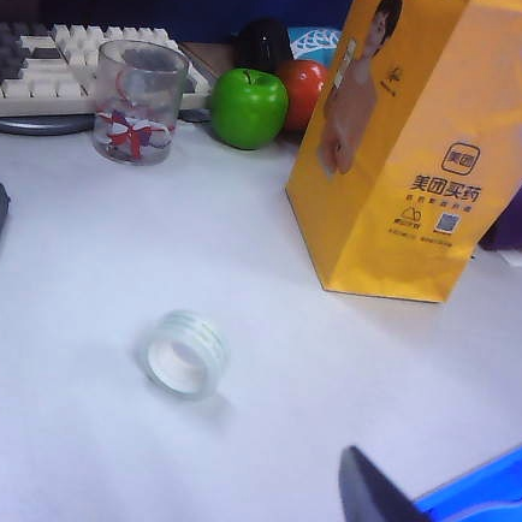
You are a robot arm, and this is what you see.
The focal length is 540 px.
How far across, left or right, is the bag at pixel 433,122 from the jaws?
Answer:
right: 6.1 inches
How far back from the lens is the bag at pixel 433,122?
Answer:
12.8 inches
